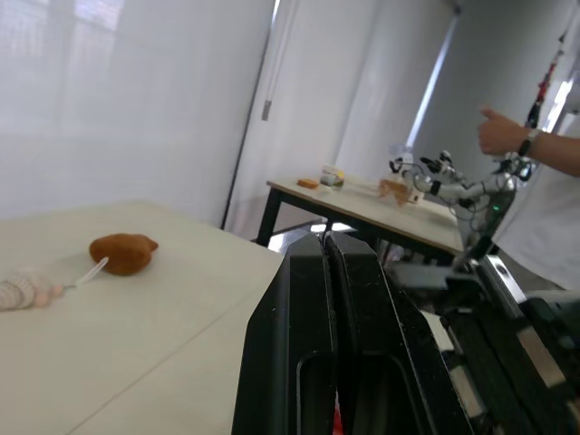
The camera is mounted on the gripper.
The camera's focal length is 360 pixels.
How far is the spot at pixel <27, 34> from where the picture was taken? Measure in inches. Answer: 24.0 in.
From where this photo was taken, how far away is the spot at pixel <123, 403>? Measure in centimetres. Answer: 30.4 cm.
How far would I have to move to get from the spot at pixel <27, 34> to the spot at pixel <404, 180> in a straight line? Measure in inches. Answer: 53.5 in.
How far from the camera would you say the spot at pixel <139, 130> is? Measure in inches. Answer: 34.5 in.
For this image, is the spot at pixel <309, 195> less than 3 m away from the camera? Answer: Yes.
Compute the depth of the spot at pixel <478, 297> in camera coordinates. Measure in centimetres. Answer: 15.3 cm.
